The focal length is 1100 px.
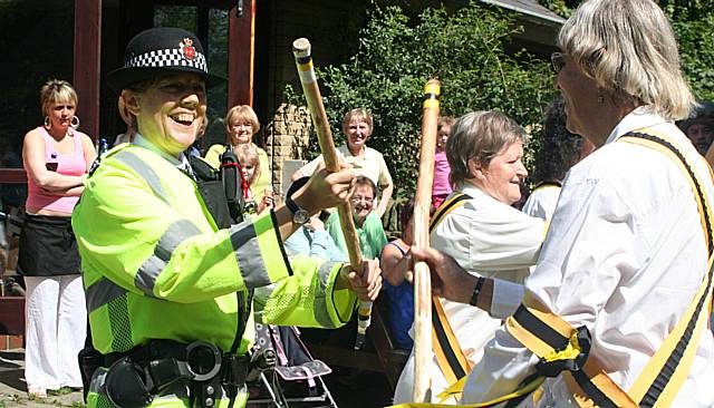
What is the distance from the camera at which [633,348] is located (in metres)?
2.50

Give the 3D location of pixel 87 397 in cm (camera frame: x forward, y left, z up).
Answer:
(337, 82, -59)

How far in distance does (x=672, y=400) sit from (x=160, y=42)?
6.06 feet

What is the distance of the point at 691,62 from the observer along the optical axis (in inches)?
600

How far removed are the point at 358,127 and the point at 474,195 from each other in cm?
530

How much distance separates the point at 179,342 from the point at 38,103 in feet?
21.5

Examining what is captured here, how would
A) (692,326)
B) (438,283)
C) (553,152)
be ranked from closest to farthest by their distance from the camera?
1. (692,326)
2. (438,283)
3. (553,152)

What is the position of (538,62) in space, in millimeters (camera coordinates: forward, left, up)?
(13250, -2180, 1697)

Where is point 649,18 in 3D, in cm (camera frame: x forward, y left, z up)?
(265, -70, 45)

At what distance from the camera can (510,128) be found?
424 centimetres

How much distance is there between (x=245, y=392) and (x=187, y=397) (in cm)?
26

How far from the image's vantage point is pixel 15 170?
8719 millimetres

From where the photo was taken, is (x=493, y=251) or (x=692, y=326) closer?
(x=692, y=326)

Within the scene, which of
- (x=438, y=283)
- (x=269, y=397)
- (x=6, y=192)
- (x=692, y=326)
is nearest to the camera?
(x=692, y=326)

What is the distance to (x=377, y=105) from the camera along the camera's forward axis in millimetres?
11734

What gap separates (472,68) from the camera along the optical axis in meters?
11.9

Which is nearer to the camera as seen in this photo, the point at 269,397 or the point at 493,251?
the point at 493,251

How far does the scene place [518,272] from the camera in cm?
401

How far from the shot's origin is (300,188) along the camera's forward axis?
2.97 meters

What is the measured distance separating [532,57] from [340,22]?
275cm

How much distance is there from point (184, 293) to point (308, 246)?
175 inches

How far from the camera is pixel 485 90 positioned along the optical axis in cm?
1166

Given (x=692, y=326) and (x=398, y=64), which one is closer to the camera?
(x=692, y=326)
